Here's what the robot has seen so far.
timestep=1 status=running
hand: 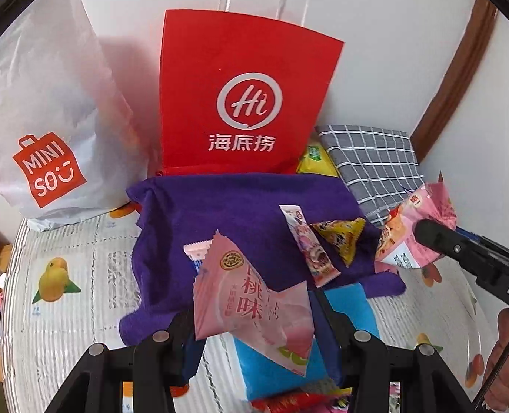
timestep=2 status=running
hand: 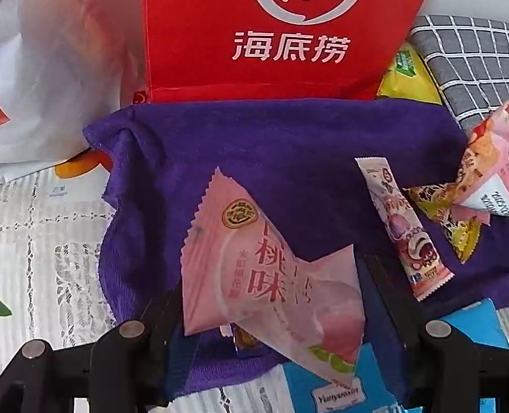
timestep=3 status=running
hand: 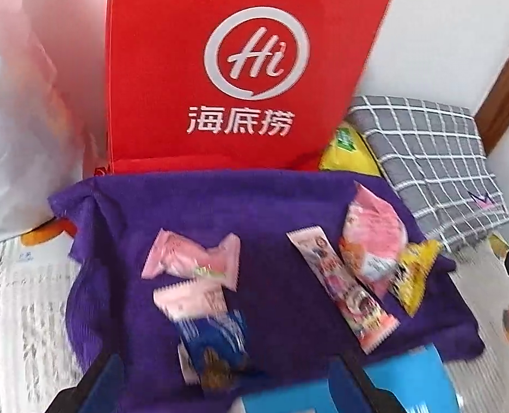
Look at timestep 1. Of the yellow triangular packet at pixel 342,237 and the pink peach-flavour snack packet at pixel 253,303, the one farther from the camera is the yellow triangular packet.
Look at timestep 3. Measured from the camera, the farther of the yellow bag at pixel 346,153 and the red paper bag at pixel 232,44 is the yellow bag.
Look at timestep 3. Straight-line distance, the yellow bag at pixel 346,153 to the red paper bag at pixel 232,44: 21.1 centimetres.
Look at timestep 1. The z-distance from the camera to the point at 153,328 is 17.7 centimetres.
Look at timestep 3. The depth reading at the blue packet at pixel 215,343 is 18.9 centimetres.
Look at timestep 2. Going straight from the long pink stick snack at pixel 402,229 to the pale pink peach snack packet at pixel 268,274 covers 19.1 centimetres.
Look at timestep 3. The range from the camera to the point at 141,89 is 23.4 centimetres.
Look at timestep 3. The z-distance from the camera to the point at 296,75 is 27.0 centimetres.
